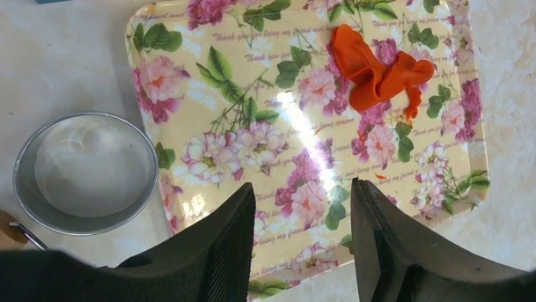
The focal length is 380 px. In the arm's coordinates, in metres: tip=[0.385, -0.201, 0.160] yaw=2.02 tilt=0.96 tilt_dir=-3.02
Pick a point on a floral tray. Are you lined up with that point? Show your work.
Floral tray: at (251, 119)
Going straight down, the gripper lands at: (228, 170)
Gap right in the picture ≈ 0.016 m
Gap up in the picture ≈ 0.038 m
Picture right, in the arm's axes = (cos(yaw), sin(yaw)) = (cos(2.02), sin(2.02)) = (-0.434, 0.901)
Picture up, in the arm's axes = (-sin(yaw), cos(yaw)) = (-0.901, -0.434)
Move = gap right × picture right + gap up × picture up = 0.016 × (-0.434, 0.901) + 0.038 × (-0.901, -0.434) = (-0.041, -0.002) m
New position = tip + move = (0.385, -0.201) + (-0.041, -0.002) = (0.344, -0.203) m
Length of the move = √((-0.041)² + (-0.002)²) = 0.041 m
Lined up (within 0.02 m)? 0.041 ≥ 0.02, so no
